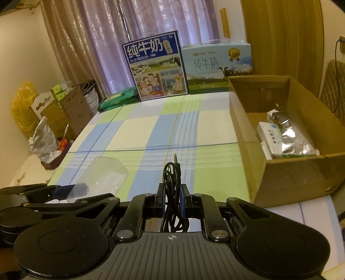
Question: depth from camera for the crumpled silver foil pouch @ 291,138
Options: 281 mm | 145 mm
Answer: 281 mm

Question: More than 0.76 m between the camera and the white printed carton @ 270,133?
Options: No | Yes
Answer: No

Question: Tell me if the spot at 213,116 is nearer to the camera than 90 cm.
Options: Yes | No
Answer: Yes

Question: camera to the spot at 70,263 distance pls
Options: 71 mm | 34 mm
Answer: 34 mm

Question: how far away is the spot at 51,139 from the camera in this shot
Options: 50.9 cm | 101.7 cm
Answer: 101.7 cm

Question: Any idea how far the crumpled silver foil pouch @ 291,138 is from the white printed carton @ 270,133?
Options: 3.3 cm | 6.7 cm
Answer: 6.7 cm

